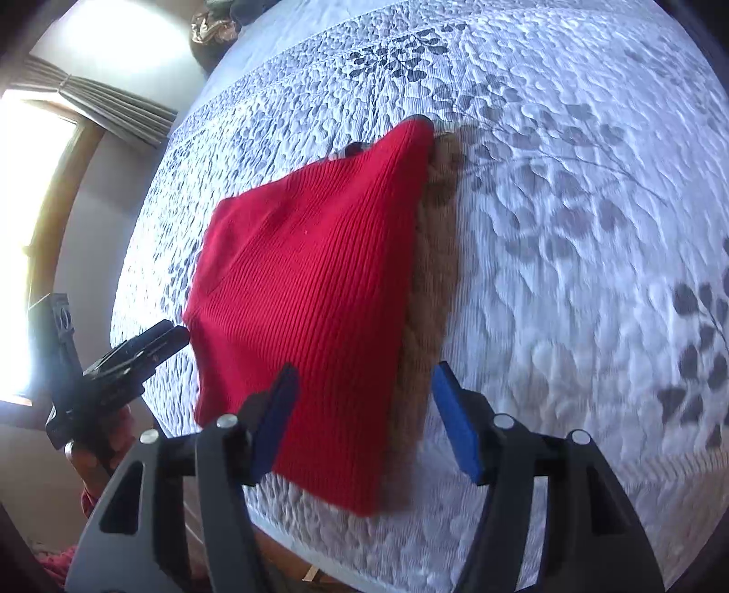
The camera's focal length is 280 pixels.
Ranking point column 365, row 486 and point column 179, row 192 by depth, the farther comes out as point column 179, row 192.
Point column 221, row 467 has a depth from the camera of 6cm.
Between point column 320, row 253 and point column 176, row 319, the nearer to the camera turns out to be point column 320, row 253.
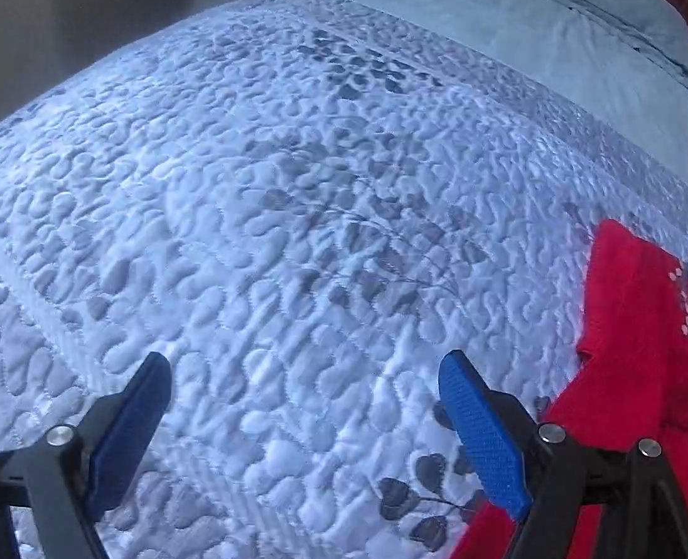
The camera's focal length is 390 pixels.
Ranking point column 170, row 51 and point column 486, row 468 by depth, the farther comes out as point column 170, row 51.
Point column 623, row 217 has a depth from the camera of 35cm.
Between point column 498, row 271 and point column 611, row 399, the nearer to the camera turns out to be point column 611, row 399.
